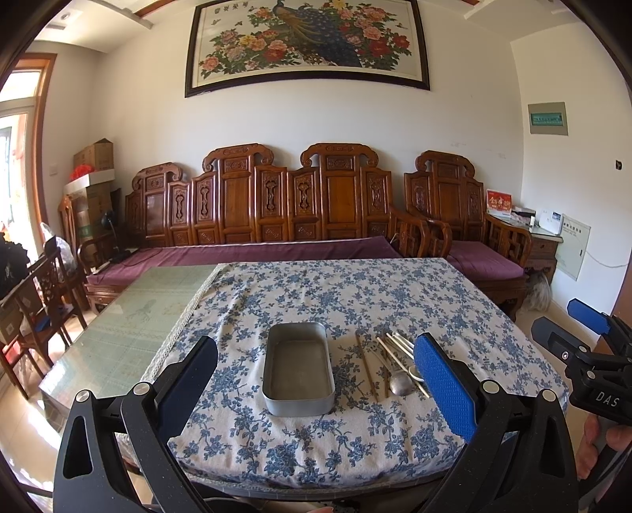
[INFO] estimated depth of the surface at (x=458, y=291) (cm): 73.5
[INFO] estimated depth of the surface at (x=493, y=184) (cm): 154.8
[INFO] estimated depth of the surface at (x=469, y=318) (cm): 59.4
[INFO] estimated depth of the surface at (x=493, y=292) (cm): 109.8
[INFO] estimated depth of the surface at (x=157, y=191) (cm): 153.9
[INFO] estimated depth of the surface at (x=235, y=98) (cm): 135.0
